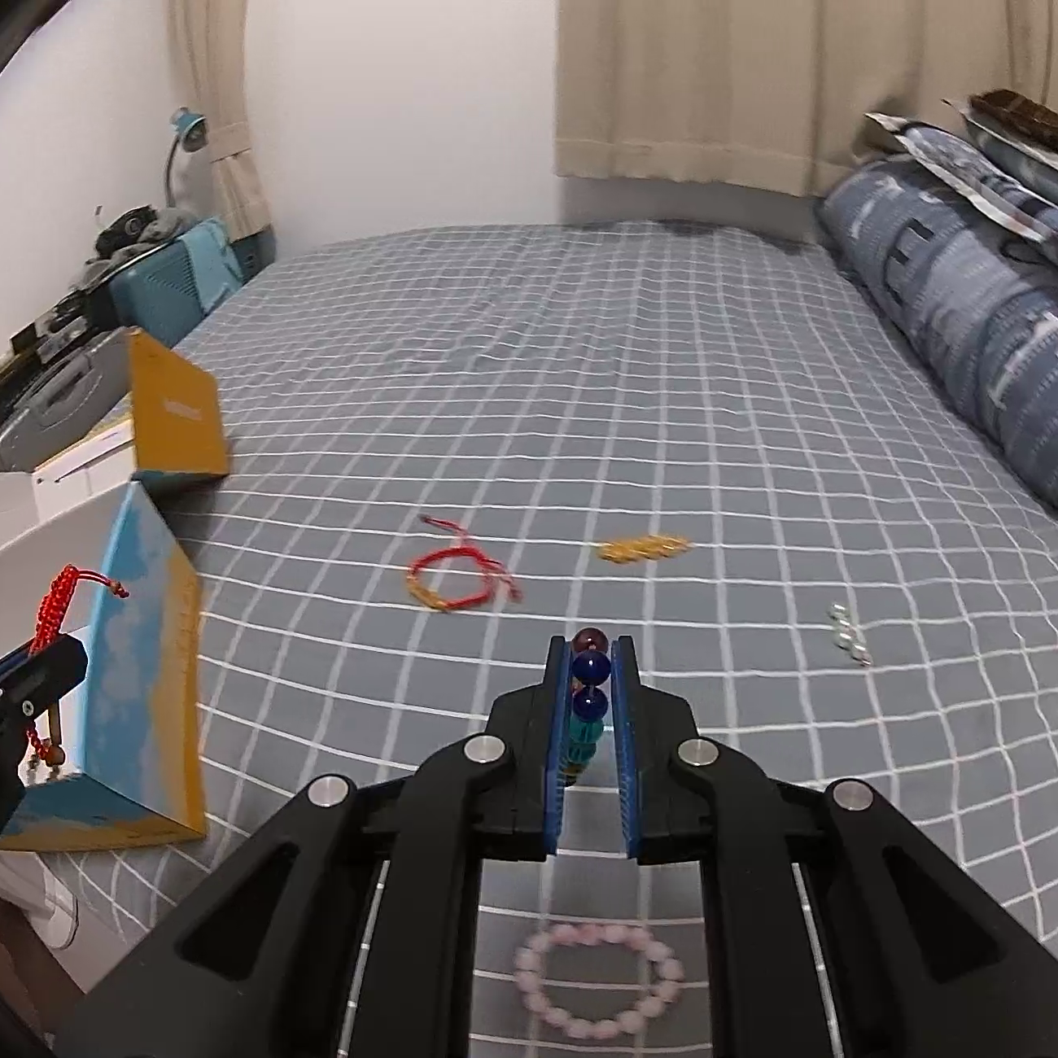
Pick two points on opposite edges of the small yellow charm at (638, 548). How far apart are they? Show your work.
Actual size ≈ 7.0 cm
Edge pixels: (597, 554), (689, 542)
Apparent size = √((689 - 597)² + (554 - 542)²) = 93 px
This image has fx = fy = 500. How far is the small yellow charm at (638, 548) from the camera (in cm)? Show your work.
Distance = focal length · actual size / apparent size = 500 · 7.0 / 93 = 37.6 cm
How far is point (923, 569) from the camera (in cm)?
34.1
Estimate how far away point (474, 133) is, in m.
0.85
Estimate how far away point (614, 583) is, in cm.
34.6
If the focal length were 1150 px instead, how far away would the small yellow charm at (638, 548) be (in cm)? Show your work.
Distance = focal length · actual size / apparent size = 1150 · 7.0 / 93 = 86.6 cm
